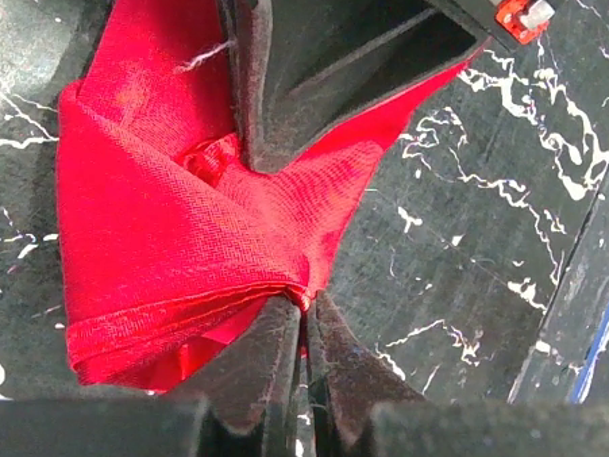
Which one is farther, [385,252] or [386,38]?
[385,252]

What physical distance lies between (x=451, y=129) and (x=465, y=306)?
8.8 centimetres

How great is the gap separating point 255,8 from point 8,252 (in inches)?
3.85

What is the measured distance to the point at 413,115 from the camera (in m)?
0.24

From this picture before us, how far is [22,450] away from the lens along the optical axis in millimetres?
32

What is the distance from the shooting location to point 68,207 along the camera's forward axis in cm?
13.8

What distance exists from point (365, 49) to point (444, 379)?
19.2cm

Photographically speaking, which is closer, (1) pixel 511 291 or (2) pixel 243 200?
(2) pixel 243 200

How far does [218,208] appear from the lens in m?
0.13

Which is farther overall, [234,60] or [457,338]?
[457,338]

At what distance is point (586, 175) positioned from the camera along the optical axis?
0.33m

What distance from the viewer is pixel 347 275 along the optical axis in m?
0.23

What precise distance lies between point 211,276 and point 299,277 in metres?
0.02

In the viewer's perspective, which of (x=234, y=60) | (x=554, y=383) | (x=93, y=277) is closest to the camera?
(x=93, y=277)

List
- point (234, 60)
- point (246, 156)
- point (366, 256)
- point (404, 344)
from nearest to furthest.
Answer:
point (234, 60)
point (246, 156)
point (366, 256)
point (404, 344)

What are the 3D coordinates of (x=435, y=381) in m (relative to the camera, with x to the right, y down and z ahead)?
(0.064, 0.074, 0.282)

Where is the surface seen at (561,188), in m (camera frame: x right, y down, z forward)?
(0.140, -0.022, 0.315)

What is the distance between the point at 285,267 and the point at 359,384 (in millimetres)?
47

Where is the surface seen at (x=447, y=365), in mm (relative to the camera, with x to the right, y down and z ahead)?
(70, 67, 285)

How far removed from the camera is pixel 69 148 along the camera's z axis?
5.67 inches

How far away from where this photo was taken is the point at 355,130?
0.672 ft

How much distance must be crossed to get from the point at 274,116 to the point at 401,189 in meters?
0.09

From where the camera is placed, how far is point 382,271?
24.7 cm
